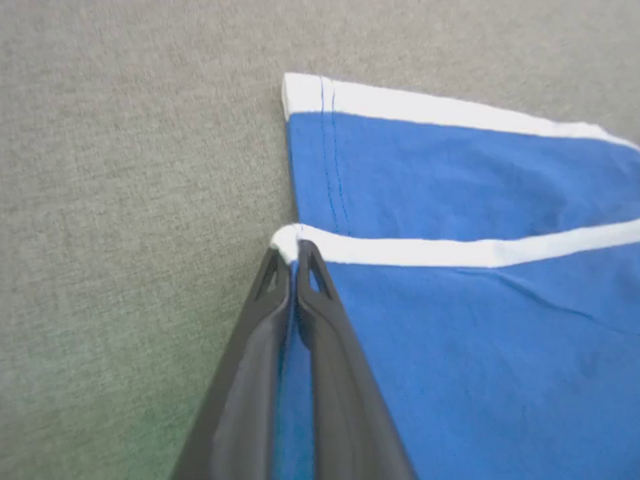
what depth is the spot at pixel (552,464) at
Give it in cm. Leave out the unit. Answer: 13
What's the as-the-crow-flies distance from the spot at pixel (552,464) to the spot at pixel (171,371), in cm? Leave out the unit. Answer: 14
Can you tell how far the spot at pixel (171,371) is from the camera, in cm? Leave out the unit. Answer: 10
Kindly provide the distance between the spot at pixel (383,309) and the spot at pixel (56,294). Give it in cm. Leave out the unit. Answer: 11
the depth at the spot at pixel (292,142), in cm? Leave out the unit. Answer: 13
